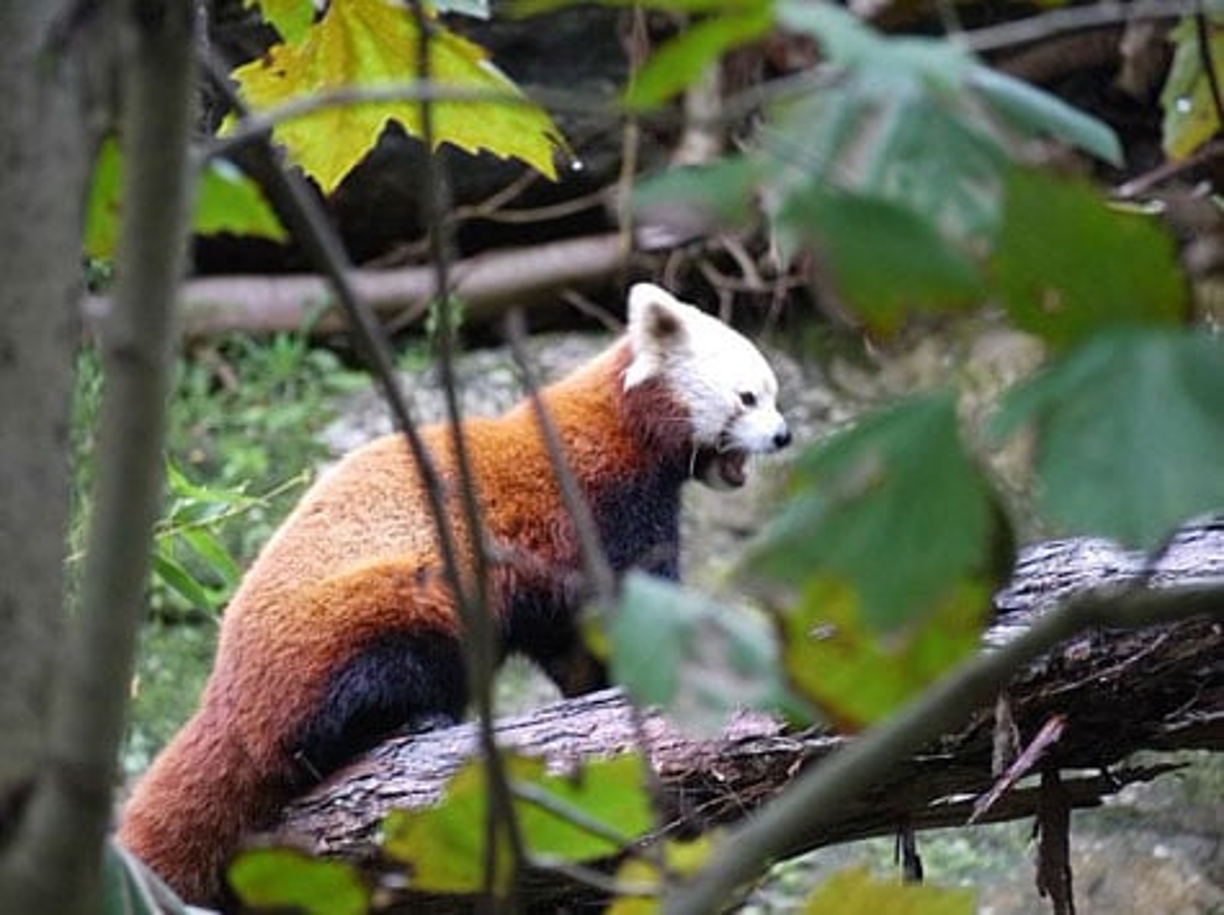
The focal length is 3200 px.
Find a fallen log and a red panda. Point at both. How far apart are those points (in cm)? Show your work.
Fallen log: pixel (395, 287), depth: about 394.3 cm
Red panda: pixel (392, 599), depth: about 245.2 cm
Difference across the image: about 33.3 cm
Depth difference = 394.3 - 245.2 = 149.1 cm
Straight-line distance = sqrt(difference across the image^2 + depth difference^2) = sqrt(33.3^2 + 149.1^2) = 152.8 cm
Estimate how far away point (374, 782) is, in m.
2.142
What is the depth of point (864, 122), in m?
0.975
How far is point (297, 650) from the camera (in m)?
2.402
